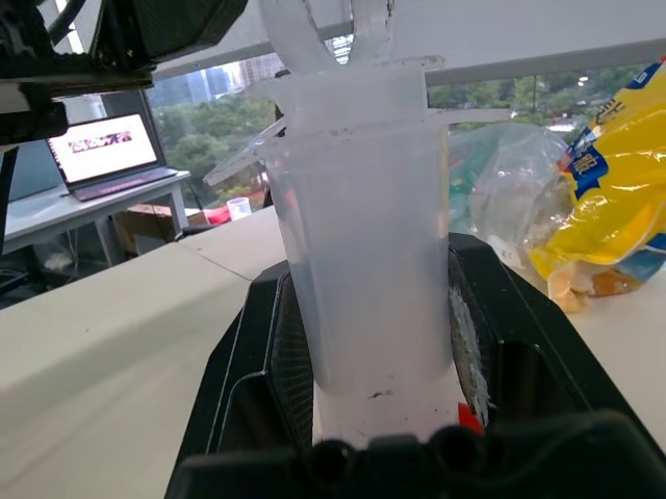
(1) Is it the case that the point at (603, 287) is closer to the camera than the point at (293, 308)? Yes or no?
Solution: No
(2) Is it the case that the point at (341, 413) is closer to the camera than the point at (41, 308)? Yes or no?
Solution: Yes
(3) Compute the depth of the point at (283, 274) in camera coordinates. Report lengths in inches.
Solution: 3.3in
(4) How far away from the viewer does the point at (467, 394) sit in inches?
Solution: 2.9in
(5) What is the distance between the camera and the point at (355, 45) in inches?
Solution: 2.7in
